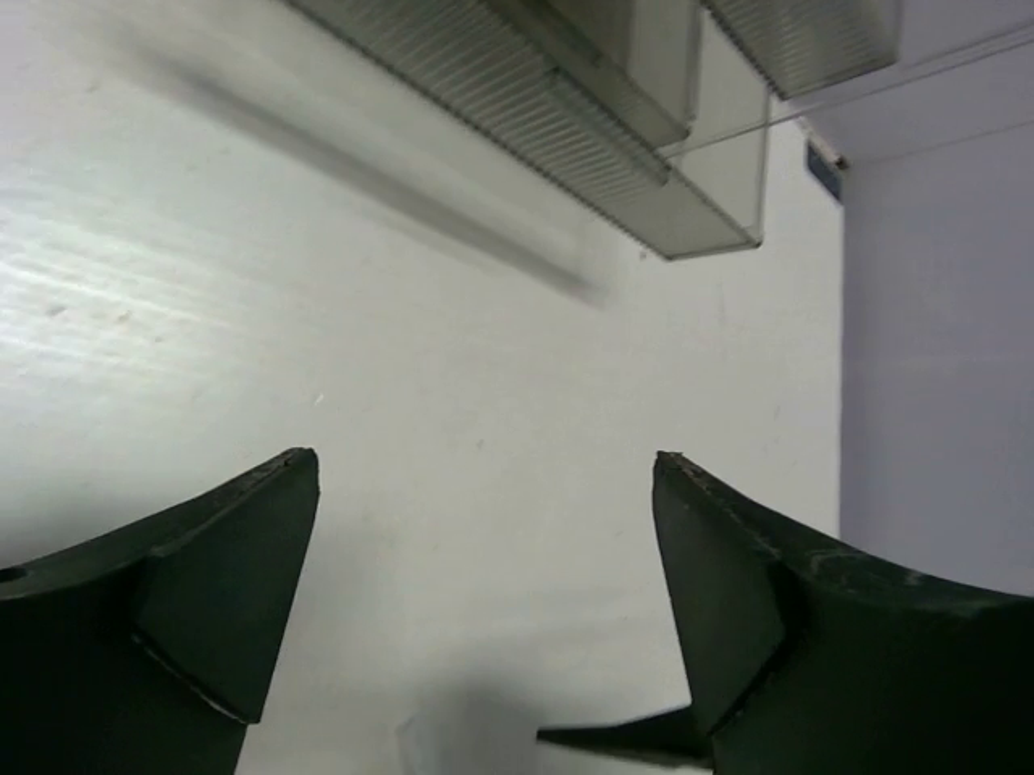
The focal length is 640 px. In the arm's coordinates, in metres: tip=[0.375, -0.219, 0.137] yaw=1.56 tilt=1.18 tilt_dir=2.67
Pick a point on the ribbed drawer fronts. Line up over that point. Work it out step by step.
Ribbed drawer fronts: pixel (533, 113)
Where the gripper would land: (252, 459)
Gap right in the image ≈ 0.057 m
Gap up in the image ≈ 0.122 m
Image right, in the arm's axes = (cos(yaw), sin(yaw)) = (cos(1.56), sin(1.56)) = (0.011, 1.000)
Image up, in the arm's axes = (-sin(yaw), cos(yaw)) = (-1.000, 0.011)
Move = gap right × image right + gap up × image up = 0.057 × (0.011, 1.000) + 0.122 × (-1.000, 0.011) = (-0.121, 0.058) m
New position = tip + move = (0.375, -0.219) + (-0.121, 0.058) = (0.254, -0.161) m
Distance to move = √((-0.121)² + 0.058²) = 0.134 m
Lined up already (within 0.02 m)? 0.134 ≥ 0.02, so no
